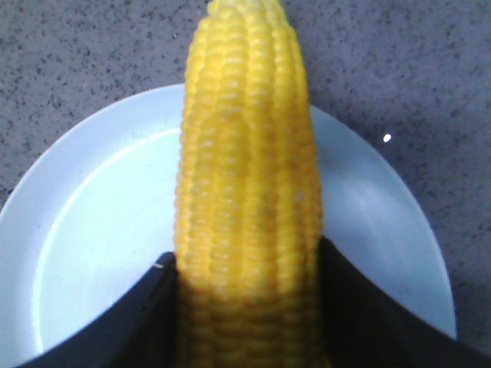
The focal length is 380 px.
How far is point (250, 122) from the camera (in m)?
0.103
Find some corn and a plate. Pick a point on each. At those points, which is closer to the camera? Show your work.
Corn: at (249, 203), depth ≈ 9.8 cm
Plate: at (87, 218), depth ≈ 17.3 cm
Depths: 9.8 < 17.3
Closer: corn
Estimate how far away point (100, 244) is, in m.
0.171
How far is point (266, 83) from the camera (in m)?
0.107
